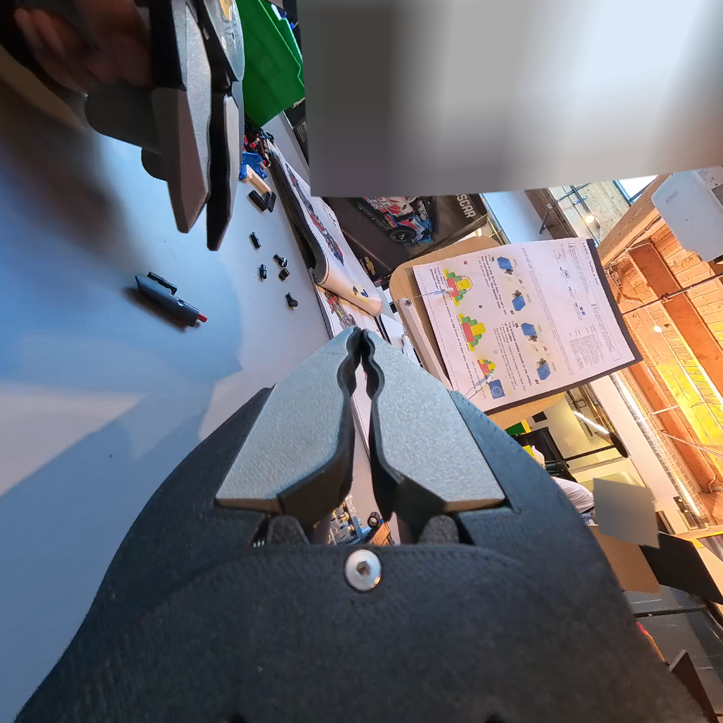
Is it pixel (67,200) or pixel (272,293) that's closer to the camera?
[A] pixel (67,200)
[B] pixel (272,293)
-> A
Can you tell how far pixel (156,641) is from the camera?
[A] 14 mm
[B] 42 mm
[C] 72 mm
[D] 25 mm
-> B
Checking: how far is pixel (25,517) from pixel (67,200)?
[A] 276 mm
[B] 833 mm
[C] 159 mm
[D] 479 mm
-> C
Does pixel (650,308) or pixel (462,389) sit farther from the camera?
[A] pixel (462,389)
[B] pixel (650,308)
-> B
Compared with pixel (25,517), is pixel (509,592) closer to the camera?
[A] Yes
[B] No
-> A
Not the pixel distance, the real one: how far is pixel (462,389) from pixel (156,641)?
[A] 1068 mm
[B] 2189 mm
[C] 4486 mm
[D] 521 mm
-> D
